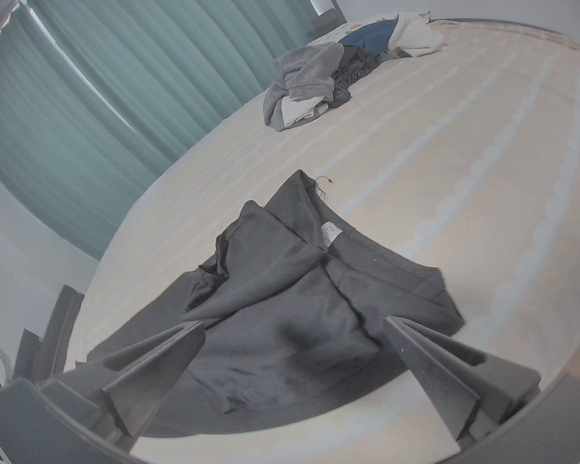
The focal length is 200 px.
Question: I'd like the distance from the camera to the surface at (371,287).
a: 0.066 m b: 0.126 m
Answer: b: 0.126 m

Question: I'd like the distance from the camera to the surface at (319,307).
a: 0.136 m b: 0.084 m c: 0.052 m
Answer: a: 0.136 m

Question: I'd like the distance from the camera to the surface at (368,292).
a: 0.237 m b: 0.125 m
Answer: b: 0.125 m

Question: I'd like the distance from the camera to the surface at (313,138).
a: 0.639 m b: 0.312 m
Answer: b: 0.312 m

Question: I'd like the distance from the camera to the surface at (365,164).
a: 0.462 m b: 0.216 m
Answer: b: 0.216 m

Question: I'd like the distance from the camera to the surface at (275,197).
a: 0.485 m b: 0.233 m c: 0.112 m
Answer: b: 0.233 m

